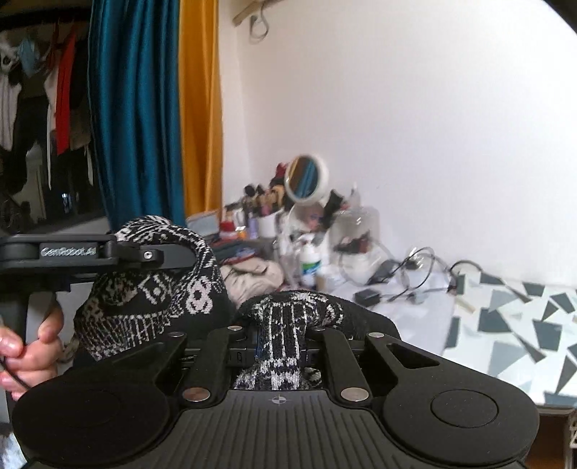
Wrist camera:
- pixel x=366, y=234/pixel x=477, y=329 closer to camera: Pixel x=477, y=329
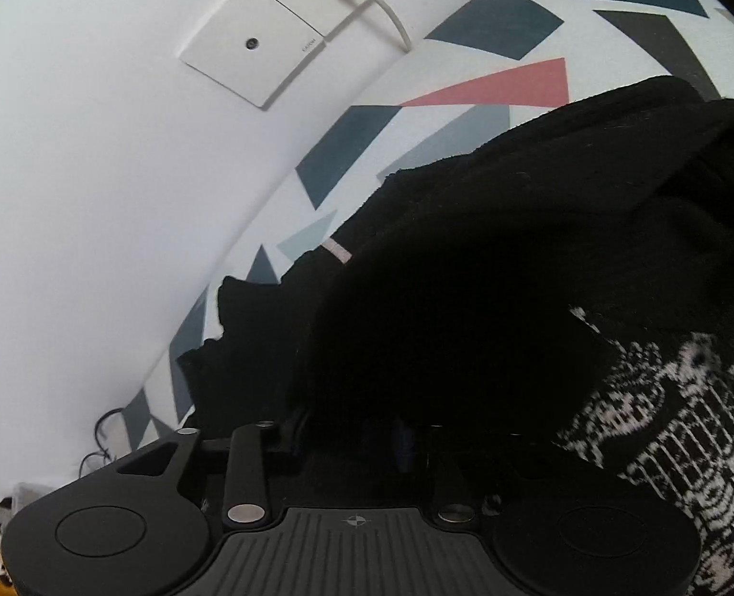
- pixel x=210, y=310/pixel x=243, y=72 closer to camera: Pixel x=243, y=72
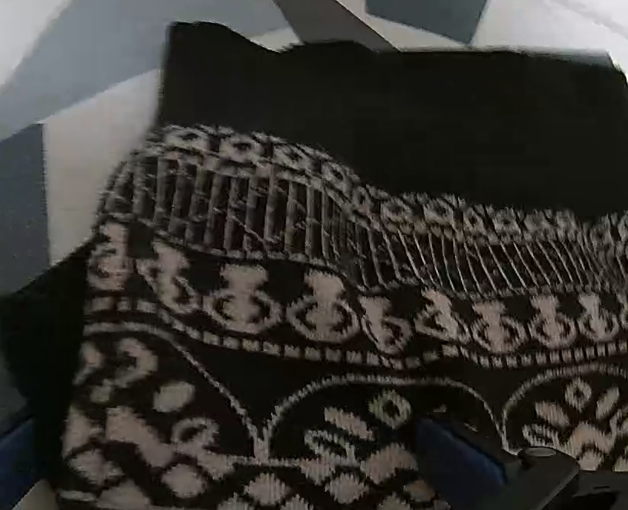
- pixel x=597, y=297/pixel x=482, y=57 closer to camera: Pixel x=597, y=297
